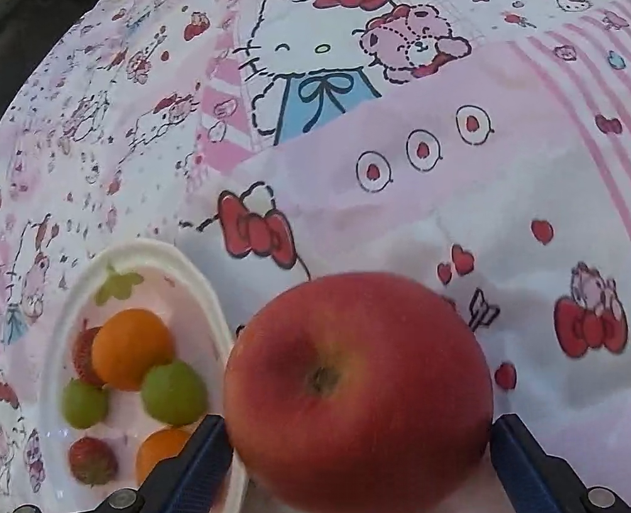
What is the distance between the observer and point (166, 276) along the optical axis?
0.636ft

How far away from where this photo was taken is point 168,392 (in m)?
0.16

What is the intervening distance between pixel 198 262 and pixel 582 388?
0.17m

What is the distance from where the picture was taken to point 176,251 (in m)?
0.18

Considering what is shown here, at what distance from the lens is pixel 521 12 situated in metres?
0.14

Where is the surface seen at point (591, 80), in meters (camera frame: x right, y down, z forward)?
(0.100, -0.073, 0.109)

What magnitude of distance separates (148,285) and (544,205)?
0.650 feet

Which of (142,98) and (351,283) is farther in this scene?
(142,98)

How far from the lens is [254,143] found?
0.594ft

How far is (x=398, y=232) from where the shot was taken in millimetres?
141

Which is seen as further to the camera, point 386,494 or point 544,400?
point 544,400

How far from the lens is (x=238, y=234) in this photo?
17.7cm

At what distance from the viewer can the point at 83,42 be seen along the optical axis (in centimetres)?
47.5

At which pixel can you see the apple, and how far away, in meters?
(359, 393), 0.083 meters

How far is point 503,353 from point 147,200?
0.685ft

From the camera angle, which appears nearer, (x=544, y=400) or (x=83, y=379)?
(x=544, y=400)

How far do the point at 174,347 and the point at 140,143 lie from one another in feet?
0.51

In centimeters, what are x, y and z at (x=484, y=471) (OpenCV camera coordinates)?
(5.5, 6.9, 10.4)
